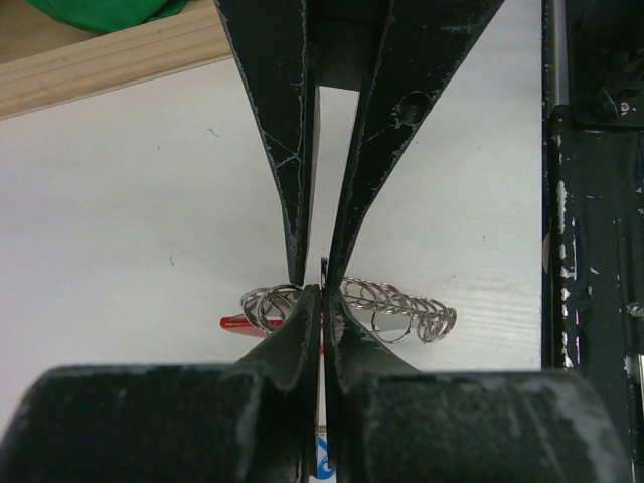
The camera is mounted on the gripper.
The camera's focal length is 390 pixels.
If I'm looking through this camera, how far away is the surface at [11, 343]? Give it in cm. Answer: 34.1 centimetres
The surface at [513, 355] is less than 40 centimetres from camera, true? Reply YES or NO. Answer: YES
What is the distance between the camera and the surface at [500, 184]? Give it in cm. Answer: 32.7 centimetres
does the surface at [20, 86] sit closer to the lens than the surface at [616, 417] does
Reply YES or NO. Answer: NO
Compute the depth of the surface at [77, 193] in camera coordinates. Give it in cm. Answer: 38.8 centimetres
